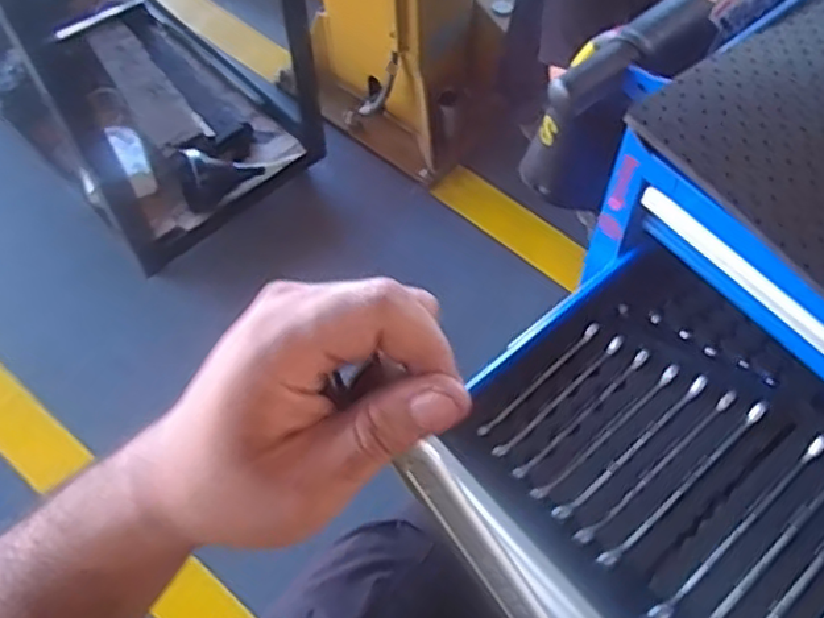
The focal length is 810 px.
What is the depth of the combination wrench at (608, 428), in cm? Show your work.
Edges: (530, 496), (675, 363)
Real span across the view ≈ 16.5 cm
Apparent span = √((675 − 530)² + (496 − 363)²) = 197 px
Distance = focal length × real span ÷ apparent span = 810 × 16.5 ÷ 197 = 67.8 cm
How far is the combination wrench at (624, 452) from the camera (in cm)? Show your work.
Edges: (552, 516), (701, 375)
Real span across the view ≈ 17.0 cm
Apparent span = √((701 − 552)² + (516 − 375)²) = 205 px
Distance = focal length × real span ÷ apparent span = 810 × 17.0 ÷ 205 = 67.2 cm
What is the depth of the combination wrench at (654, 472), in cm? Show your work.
Edges: (582, 546), (737, 391)
Real span across the view ≈ 18.1 cm
Apparent span = √((737 − 582)² + (546 − 391)²) = 219 px
Distance = focal length × real span ÷ apparent span = 810 × 18.1 ÷ 219 = 66.9 cm
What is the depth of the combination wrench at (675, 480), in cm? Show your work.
Edges: (601, 566), (767, 402)
Real span across the view ≈ 18.9 cm
Apparent span = √((767 − 601)² + (566 − 402)²) = 233 px
Distance = focal length × real span ÷ apparent span = 810 × 18.9 ÷ 233 = 65.7 cm
